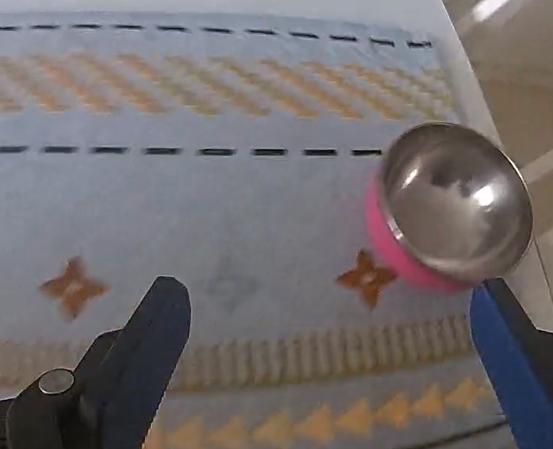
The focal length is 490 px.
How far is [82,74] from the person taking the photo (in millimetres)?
360

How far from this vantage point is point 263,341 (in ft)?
1.01

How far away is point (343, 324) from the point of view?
1.054 feet

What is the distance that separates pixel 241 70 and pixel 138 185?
0.13 m

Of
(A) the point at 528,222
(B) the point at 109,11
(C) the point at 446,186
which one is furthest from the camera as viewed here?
(B) the point at 109,11

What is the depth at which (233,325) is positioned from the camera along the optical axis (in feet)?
1.01

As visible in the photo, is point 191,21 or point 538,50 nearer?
point 191,21

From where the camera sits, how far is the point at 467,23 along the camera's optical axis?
0.55 meters

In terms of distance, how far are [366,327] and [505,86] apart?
1474mm

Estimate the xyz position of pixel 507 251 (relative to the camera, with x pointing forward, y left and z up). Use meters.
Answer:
(0.304, -0.154, -0.021)

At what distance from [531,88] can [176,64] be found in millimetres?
1537

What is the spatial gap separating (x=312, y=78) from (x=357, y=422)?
275 mm

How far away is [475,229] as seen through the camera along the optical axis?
1.071 feet

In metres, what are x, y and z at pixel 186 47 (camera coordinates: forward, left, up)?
(0.390, 0.079, 0.147)

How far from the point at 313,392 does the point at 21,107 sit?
0.976ft

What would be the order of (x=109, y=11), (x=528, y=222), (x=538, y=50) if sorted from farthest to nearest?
1. (x=538, y=50)
2. (x=109, y=11)
3. (x=528, y=222)

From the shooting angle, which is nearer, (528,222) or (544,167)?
(528,222)

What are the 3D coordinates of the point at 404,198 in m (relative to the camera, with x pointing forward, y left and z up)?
(0.318, -0.085, 0.016)

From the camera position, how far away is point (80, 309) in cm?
29.3

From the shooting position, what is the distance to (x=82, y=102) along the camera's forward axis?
351 millimetres

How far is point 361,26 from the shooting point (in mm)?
439

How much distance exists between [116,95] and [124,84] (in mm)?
12
